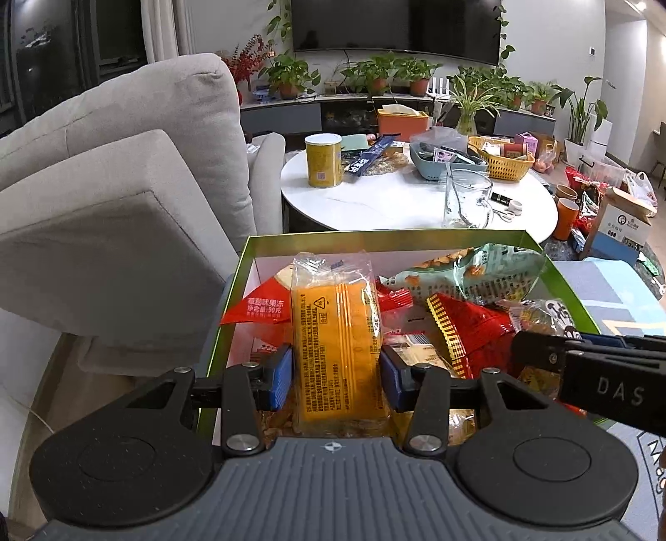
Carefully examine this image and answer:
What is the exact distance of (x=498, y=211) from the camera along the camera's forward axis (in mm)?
627

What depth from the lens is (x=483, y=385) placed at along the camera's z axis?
83 millimetres

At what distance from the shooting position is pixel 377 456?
0.056 m

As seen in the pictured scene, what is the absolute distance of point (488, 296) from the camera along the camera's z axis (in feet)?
0.661

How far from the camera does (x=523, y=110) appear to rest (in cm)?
193.0

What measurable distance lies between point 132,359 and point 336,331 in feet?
2.363

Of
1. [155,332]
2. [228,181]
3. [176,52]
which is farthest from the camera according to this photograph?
[176,52]

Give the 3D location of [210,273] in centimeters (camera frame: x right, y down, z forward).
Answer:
(-14.7, -0.6, 35.6)

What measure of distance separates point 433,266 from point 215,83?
0.287 m

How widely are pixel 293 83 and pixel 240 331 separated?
2.080 m

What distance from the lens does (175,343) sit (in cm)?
61.7

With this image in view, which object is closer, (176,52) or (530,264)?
(530,264)

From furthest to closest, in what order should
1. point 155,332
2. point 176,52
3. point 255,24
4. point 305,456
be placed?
1. point 255,24
2. point 176,52
3. point 155,332
4. point 305,456

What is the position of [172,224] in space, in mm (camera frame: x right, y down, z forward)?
(-141, -48, 246)

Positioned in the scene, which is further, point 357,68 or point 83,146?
point 357,68

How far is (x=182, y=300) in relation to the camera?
0.406 m

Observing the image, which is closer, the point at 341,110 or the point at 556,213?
the point at 556,213

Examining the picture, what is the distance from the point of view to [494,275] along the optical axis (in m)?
0.197

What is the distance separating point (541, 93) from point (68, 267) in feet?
10.043

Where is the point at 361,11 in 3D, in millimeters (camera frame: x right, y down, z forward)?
(197, -1852, 1565)

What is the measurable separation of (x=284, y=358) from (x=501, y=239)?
251 mm

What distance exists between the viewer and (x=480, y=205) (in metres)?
0.494

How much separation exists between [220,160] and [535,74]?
290.7 cm
